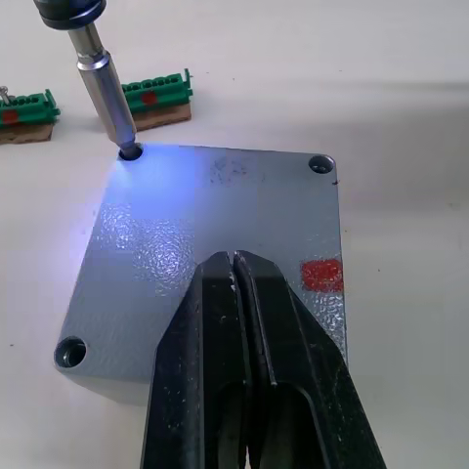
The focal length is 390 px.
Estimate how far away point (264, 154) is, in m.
0.124
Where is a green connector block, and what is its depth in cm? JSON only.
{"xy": [162, 92], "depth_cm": 20.1}
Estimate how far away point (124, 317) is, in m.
0.098
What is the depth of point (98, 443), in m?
0.132
